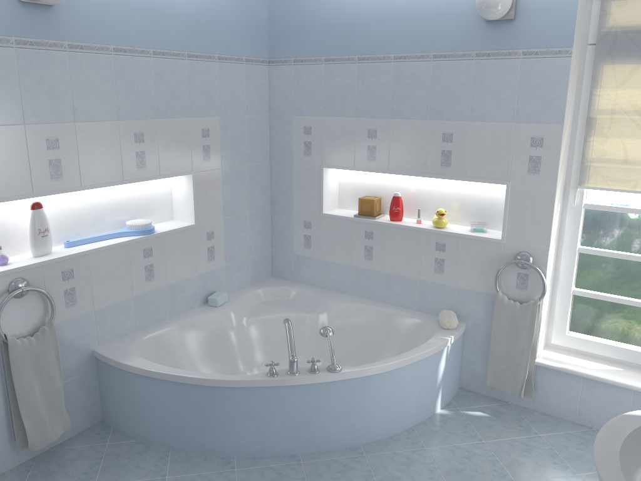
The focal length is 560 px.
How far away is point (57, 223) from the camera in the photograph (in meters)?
2.97

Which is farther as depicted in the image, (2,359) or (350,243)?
(350,243)

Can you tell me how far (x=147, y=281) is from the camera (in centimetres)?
329

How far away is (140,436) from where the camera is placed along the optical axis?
298 cm

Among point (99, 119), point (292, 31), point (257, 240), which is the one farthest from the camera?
point (257, 240)

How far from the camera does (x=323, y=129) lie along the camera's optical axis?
3.74 metres

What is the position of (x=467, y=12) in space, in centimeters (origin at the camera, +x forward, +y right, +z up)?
(305, 81, 125)

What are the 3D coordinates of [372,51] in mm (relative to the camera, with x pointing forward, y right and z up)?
(3421, 318, 1167)

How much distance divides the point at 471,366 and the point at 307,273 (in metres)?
1.32

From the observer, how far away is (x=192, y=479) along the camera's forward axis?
8.83ft

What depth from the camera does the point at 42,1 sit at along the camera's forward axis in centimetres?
252

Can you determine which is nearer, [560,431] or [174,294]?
[560,431]

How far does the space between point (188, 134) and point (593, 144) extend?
7.58 ft

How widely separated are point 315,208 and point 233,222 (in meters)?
0.58

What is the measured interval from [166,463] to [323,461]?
31.2 inches

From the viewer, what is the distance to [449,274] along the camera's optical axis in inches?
135

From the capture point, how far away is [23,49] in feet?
8.22

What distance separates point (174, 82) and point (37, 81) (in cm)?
82

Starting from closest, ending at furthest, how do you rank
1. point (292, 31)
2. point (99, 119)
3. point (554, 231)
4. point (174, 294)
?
point (99, 119)
point (554, 231)
point (174, 294)
point (292, 31)

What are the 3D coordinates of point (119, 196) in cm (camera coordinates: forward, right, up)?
(327, -118, 26)

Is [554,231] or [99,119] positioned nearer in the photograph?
[99,119]

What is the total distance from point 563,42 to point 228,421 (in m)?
2.56

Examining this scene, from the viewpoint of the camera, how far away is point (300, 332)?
148 inches
